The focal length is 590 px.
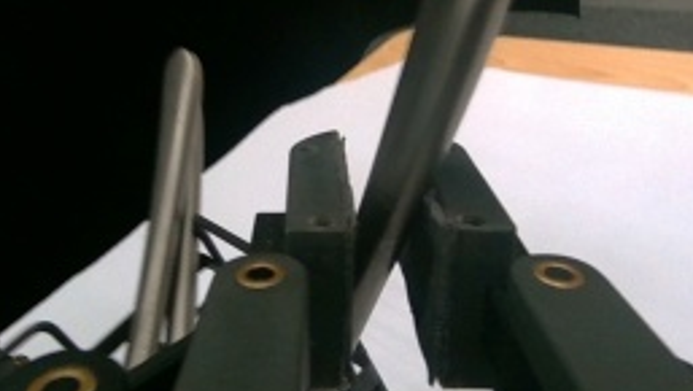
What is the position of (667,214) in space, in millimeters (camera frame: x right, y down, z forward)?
(163, 9, 306)

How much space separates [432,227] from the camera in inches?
3.20

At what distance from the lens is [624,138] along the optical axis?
35.8 centimetres

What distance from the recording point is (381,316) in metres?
0.320

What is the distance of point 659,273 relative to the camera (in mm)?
282

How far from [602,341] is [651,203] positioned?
285 millimetres

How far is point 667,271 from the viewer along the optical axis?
282 mm

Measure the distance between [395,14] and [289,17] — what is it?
0.351 m

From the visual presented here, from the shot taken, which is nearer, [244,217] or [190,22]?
[244,217]

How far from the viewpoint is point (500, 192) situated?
35.9 cm

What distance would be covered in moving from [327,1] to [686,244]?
1274mm

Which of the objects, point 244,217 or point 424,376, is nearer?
point 424,376

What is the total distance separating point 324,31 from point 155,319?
1.351 m

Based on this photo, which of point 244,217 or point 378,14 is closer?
point 244,217

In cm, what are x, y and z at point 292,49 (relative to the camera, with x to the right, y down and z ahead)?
(-13.0, -35.1, 138.4)

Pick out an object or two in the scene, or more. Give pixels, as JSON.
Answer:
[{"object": "rounded handle", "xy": [438, 55]}]

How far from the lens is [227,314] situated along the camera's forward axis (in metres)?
0.065

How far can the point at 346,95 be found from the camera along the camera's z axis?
0.517 metres
